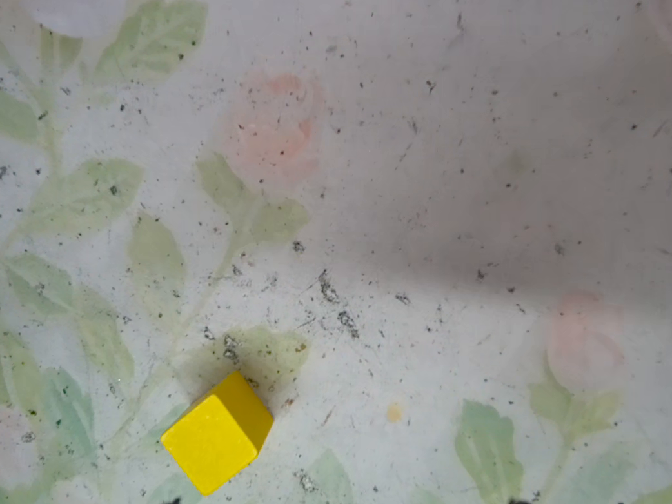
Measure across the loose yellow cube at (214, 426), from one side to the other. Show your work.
Physical size: about 3.1 cm
Edges: (196, 404), (248, 465)
Apparent size = sqrt((248 - 196)^2 + (465 - 404)^2) = 80 px
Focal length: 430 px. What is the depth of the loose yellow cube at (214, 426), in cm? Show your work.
Distance = focal length * physical size / apparent size = 430 * 3.1 / 80 = 16.7 cm
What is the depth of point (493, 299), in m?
0.190
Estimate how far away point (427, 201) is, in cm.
18.7
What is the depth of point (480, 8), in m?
0.178
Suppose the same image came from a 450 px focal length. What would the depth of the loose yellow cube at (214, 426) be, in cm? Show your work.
Distance = focal length * physical size / apparent size = 450 * 3.1 / 80 = 17.4 cm
